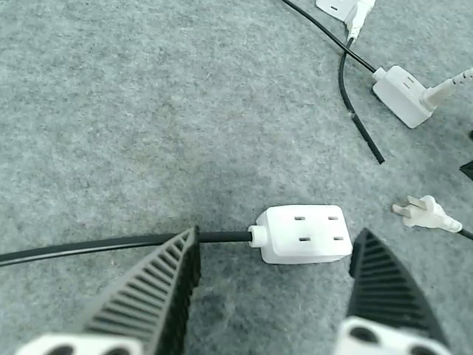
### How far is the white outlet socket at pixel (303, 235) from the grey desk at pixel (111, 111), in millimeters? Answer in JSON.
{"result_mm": 132}

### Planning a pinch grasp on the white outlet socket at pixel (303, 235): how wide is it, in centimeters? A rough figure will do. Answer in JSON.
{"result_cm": 3}

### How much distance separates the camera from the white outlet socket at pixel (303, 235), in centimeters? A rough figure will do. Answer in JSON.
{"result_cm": 18}

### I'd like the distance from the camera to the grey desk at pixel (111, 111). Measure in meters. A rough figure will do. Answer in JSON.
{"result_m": 0.20}

